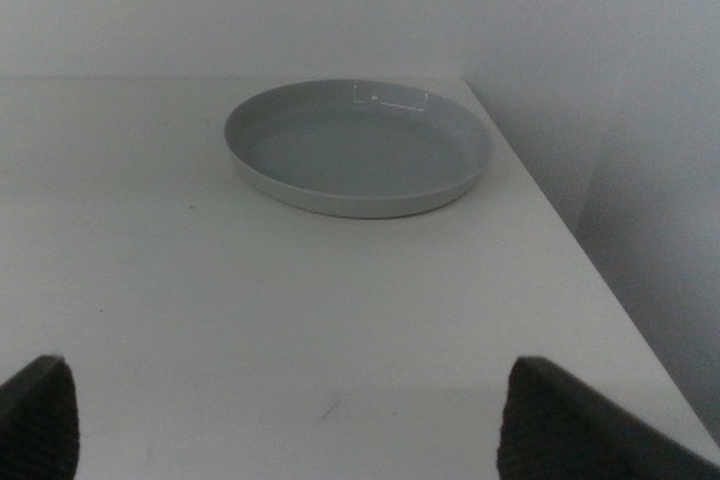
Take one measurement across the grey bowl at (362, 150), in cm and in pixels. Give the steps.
Real size ~ 18.5 cm
Opposite edges: (229, 148), (491, 148)
Size in the image = 491 - 229 = 262 px
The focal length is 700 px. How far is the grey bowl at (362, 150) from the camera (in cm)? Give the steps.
Distance from the camera = focal length * real size / size in the image = 700 * 18.5 / 262 = 49.4 cm
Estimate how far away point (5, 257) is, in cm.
39.7
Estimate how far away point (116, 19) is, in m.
0.603
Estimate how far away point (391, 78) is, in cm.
63.3
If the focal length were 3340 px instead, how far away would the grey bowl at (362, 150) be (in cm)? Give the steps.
Distance from the camera = focal length * real size / size in the image = 3340 * 18.5 / 262 = 235.8 cm
